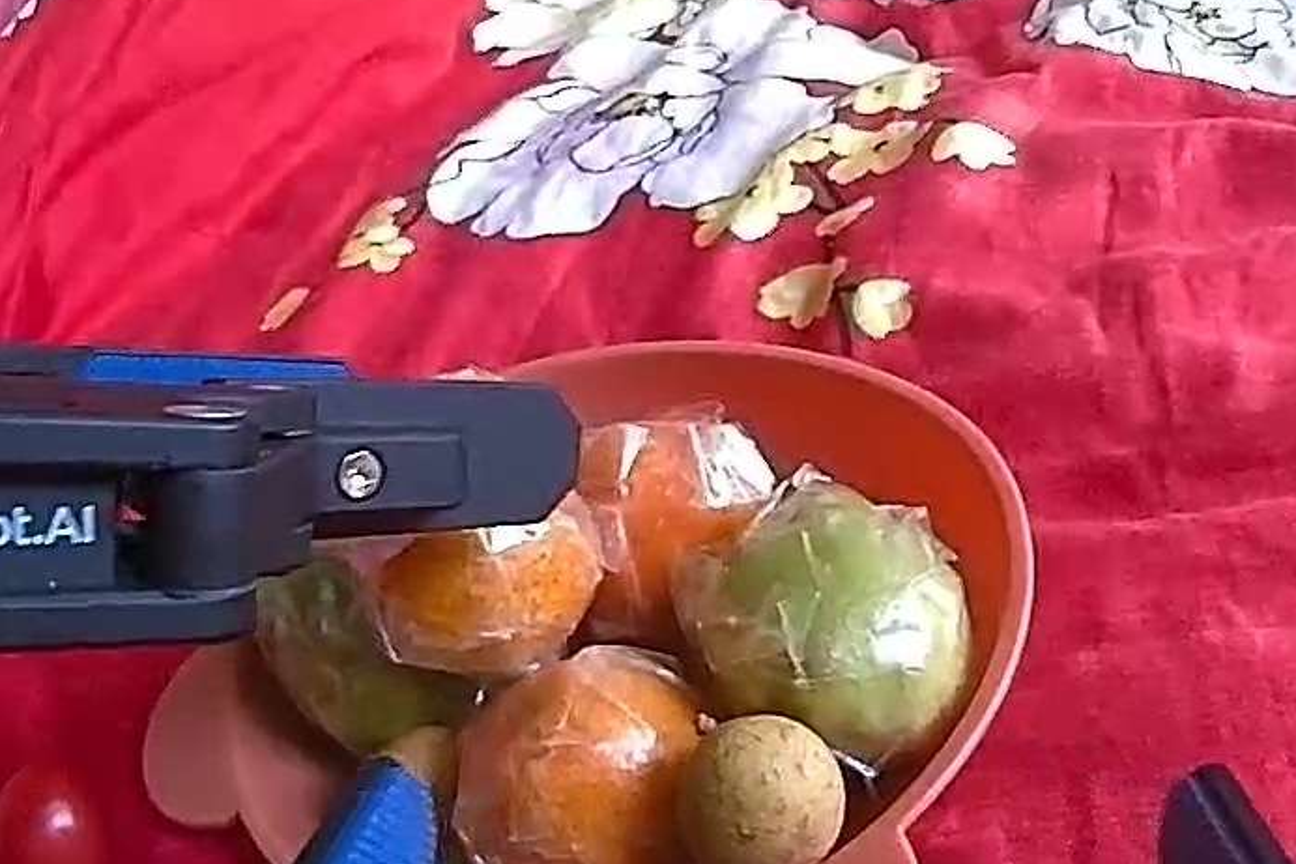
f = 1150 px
Query: Could you work out how the plastic-wrapped orange at 468,599 must move to reach the green fruit at 831,616, in terms of the camera's left/right, up/down and forward/back? Answer in millimetres. A rough figure will do. Count right and up and forward as positive. Format: JSON
Result: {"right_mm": 53, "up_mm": -1, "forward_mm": -7}
Query: Based on the image, is the green fruit at 831,616 less than 50 mm across? Format: JSON
Result: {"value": true}
